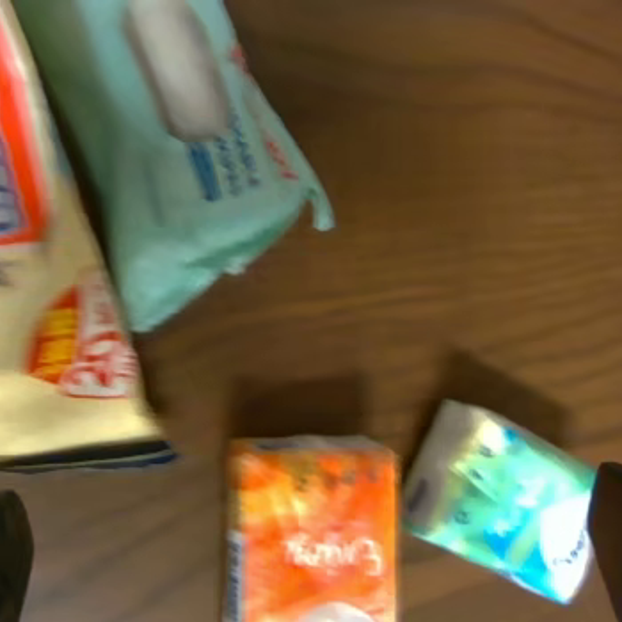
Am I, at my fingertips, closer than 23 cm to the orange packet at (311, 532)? yes
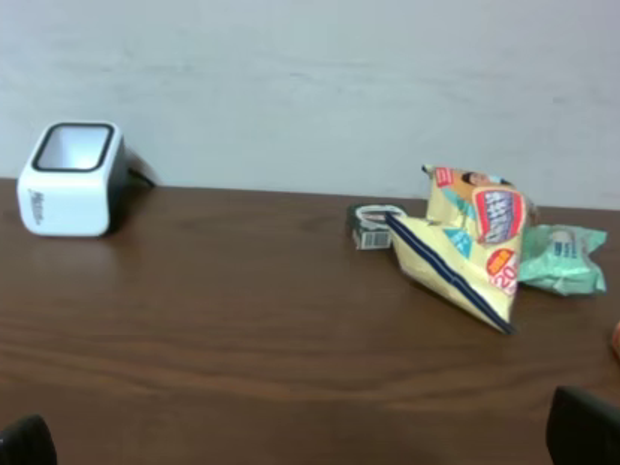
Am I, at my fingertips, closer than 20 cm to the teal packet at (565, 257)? no
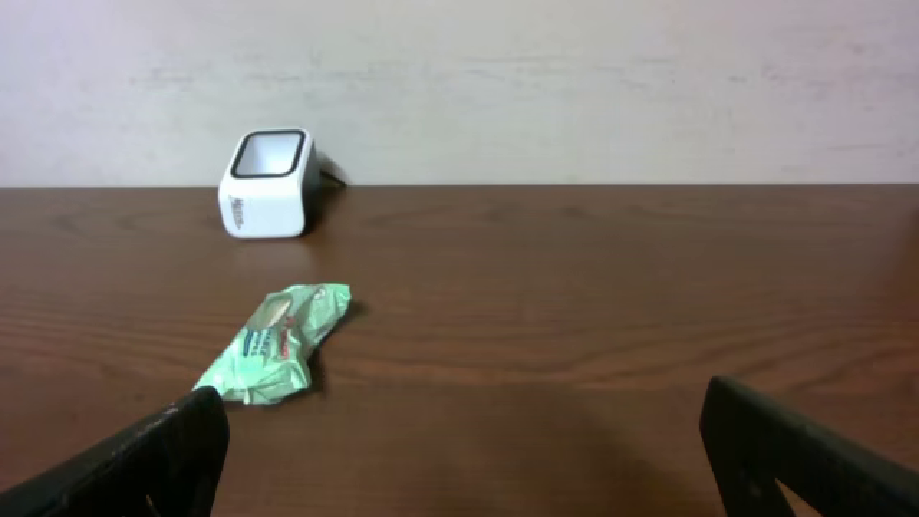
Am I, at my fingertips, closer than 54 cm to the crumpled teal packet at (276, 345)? yes
